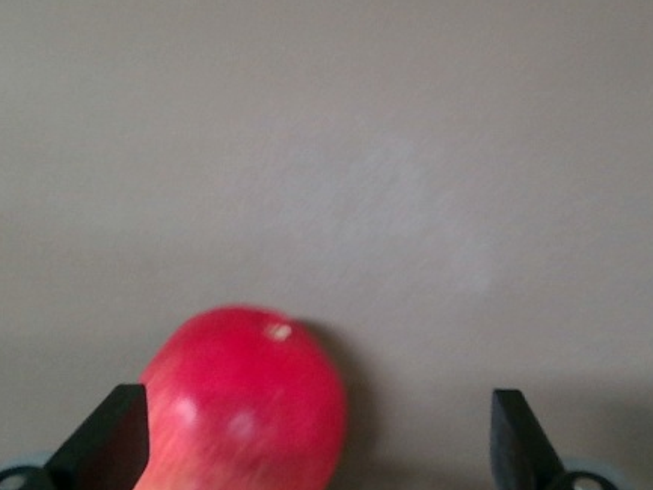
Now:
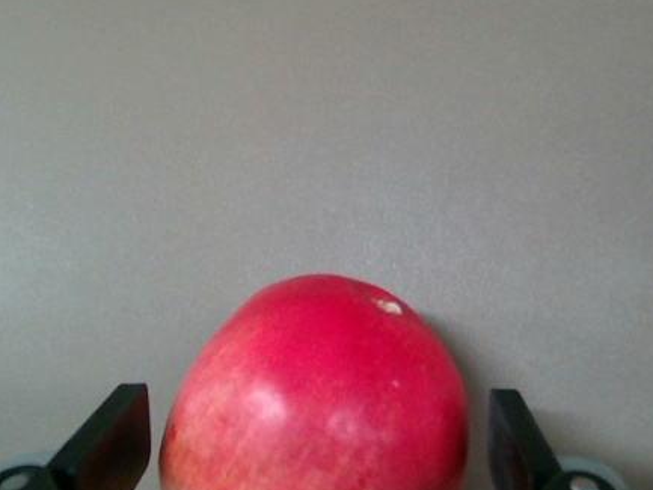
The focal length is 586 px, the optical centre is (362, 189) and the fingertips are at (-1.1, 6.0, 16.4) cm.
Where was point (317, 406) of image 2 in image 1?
[221, 414]
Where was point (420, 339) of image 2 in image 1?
[302, 355]
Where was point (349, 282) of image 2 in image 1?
[249, 314]
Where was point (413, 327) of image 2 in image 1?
[298, 346]
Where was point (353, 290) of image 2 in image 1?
[251, 321]
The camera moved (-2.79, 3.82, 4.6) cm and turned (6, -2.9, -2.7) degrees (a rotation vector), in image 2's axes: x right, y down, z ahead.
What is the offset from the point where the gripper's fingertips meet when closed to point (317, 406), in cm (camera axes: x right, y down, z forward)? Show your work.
In image 1: (221, 414)
Lens distortion: small
Corrected for the turn = (221, 414) rotated by (-6, 2.9, 2.7) degrees = (234, 478)
Parallax in x = 234 - 317 = -83 px
Pixels from centre = 234 - 362 = -128 px
Depth = (focal length · move right - pixels from centre · move ahead) / parallax = (586 · (-2.79) - (-128) · 4.6) / (-83) = (-1634.94 - (-588.8)) / (-83) = -1046.14 / (-83) = 12.6 cm
Right of the camera = (x - centre x) · depth / focal length = (317 - 362) · 12.6 / 586 = -1.0 cm
Down from the camera = (y - centre y) · depth / focal length = (406 - 189) · 12.6 / 586 = 4.7 cm
Offset = (right, down, depth) - fingertips = (-1.0, 4.7, 12.6) - (-1.1, 6.0, 16.4) = (0.1, -1.3, -3.8) cm
Would closing now pinch that exact spot? maybe
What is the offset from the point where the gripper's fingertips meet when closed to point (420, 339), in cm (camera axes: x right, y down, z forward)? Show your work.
In image 1: (302, 355)
Lens distortion: small
Corrected for the turn = (302, 355) rotated by (-6, 2.9, 2.7) degrees = (321, 420)
Parallax in x = 321 - 420 = -99 px
Pixels from centre = 321 - 362 = -41 px
Depth = (focal length · move right - pixels from centre · move ahead) / parallax = (586 · (-2.79) - (-41) · 4.6) / (-99) = (-1634.94 - (-188.6)) / (-99) = -1446.34 / (-99) = 14.6 cm
Right of the camera = (x - centre x) · depth / focal length = (420 - 362) · 14.6 / 586 = 1.4 cm
Down from the camera = (y - centre y) · depth / focal length = (339 - 189) · 14.6 / 586 = 3.7 cm
Offset = (right, down, depth) - fingertips = (1.4, 3.7, 14.6) - (-1.1, 6.0, 16.4) = (2.5, -2.3, -1.8) cm
Would closing now pinch that exact spot? no
